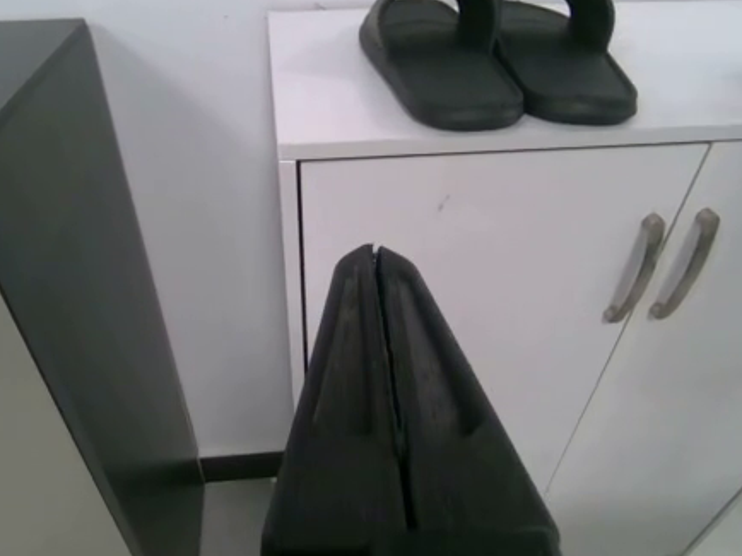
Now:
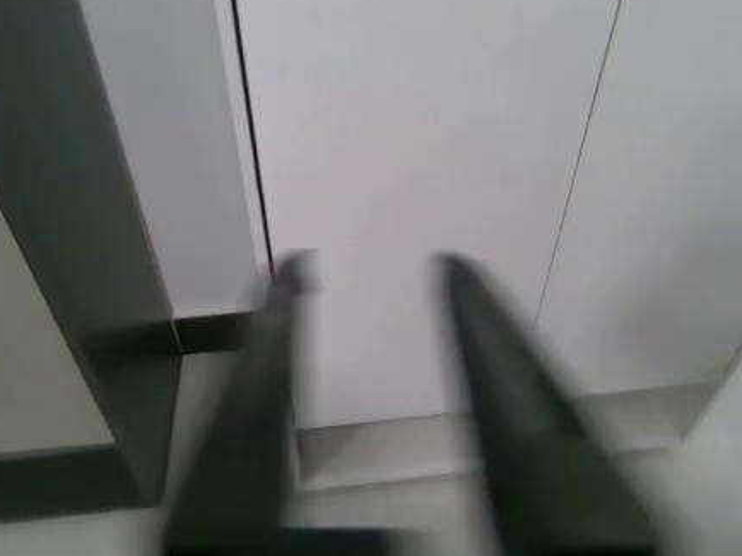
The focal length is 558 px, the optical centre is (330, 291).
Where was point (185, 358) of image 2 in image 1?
[207, 486]
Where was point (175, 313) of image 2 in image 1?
[200, 452]
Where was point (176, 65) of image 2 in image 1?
[213, 279]
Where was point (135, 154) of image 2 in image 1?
[172, 340]
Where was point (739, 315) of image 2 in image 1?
[712, 515]
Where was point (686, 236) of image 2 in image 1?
[662, 474]
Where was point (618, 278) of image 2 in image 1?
[603, 499]
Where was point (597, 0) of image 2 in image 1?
[585, 356]
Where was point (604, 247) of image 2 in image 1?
[591, 483]
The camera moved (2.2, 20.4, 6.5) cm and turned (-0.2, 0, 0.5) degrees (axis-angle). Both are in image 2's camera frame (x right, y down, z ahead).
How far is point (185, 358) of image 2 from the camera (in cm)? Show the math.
Match in image 1: (207, 486)
Lens distortion: small
Corrected for the turn = (207, 486) rotated by (0.2, 0, -0.5) degrees = (209, 485)
Disparity in y = 485 - 358 = 127 px
Pixels from centre = 485 - 291 = 194 px
Depth = (focal length * move down - pixels from centre * move ahead) / disparity = (558 * 20.4 - 194 * 6.5) / 127 = (11383.2 - 1261) / 127 = 10122.2 / 127 = 79.7 cm
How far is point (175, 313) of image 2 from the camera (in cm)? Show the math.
Match in image 1: (200, 452)
Lens distortion: small
Corrected for the turn = (200, 452) rotated by (0.2, 0, -0.5) degrees = (202, 451)
Disparity in y = 451 - 313 = 138 px
Pixels from centre = 451 - 291 = 160 px
Depth = (focal length * move down - pixels from centre * move ahead) / disparity = (558 * 20.4 - 160 * 6.5) / 138 = (11383.2 - 1040) / 138 = 10343.2 / 138 = 75.0 cm
